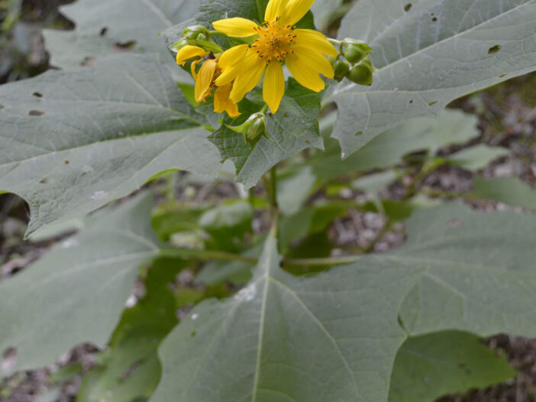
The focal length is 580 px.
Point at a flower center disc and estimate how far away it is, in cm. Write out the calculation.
Position in the image: (274, 41)
Endpoints: (259, 55), (290, 26)
Apparent size = sqrt((290 - 259)^2 + (55 - 26)^2) = 42 px
Actual size ≈ 1.6 cm
Distance from the camera = focal length * actual size / apparent size = 580 * 1.6 / 42 = 22.1 cm
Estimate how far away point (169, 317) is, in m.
0.383
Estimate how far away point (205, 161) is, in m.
0.234
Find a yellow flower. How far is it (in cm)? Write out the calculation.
Position in the image: (208, 79)
Endpoints: (185, 46), (233, 117)
Apparent size = sqrt((233 - 185)^2 + (117 - 46)^2) = 86 px
Actual size ≈ 3.1 cm
Distance from the camera = focal length * actual size / apparent size = 580 * 3.1 / 86 = 20.9 cm
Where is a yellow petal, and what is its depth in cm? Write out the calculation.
Position in the image: (273, 85)
Endpoints: (272, 112), (274, 60)
Apparent size = sqrt((274 - 272)^2 + (112 - 60)^2) = 52 px
Actual size ≈ 2.0 cm
Distance from the camera = focal length * actual size / apparent size = 580 * 2.0 / 52 = 22.3 cm
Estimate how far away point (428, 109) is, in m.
0.221
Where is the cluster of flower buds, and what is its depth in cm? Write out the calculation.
Position in the image: (196, 40)
Endpoints: (171, 45), (221, 48)
Apparent size = sqrt((221 - 171)^2 + (48 - 45)^2) = 50 px
Actual size ≈ 1.8 cm
Distance from the camera = focal length * actual size / apparent size = 580 * 1.8 / 50 = 20.9 cm
